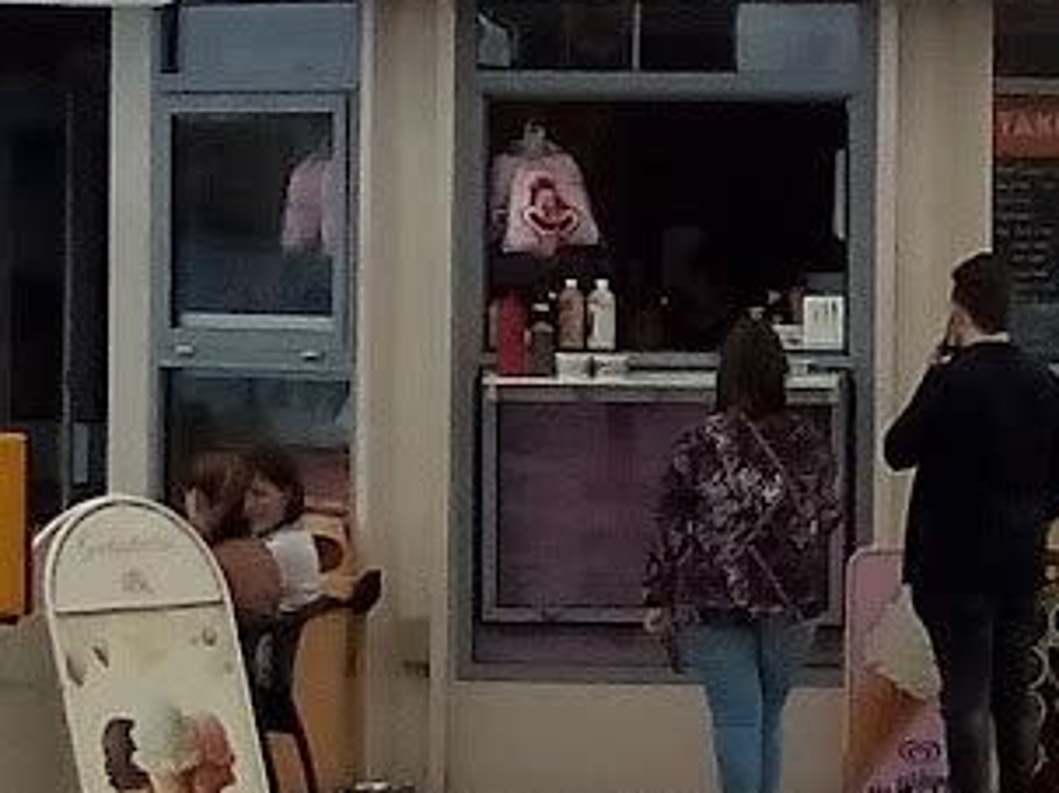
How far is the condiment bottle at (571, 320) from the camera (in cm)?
1693.8
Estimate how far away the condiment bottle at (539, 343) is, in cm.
1692.2
